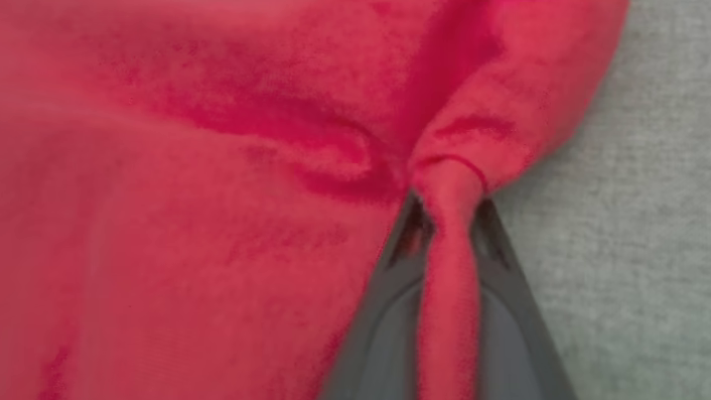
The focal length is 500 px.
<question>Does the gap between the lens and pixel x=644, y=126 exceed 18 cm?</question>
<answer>no</answer>
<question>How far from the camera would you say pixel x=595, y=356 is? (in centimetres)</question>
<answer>Maybe 8.0 cm.</answer>
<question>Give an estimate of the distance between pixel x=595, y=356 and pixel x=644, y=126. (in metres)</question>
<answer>Straight line: 0.050 m.</answer>
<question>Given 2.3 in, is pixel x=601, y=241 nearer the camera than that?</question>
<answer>no</answer>
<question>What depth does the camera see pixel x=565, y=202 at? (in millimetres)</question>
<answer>Depth: 95 mm.</answer>
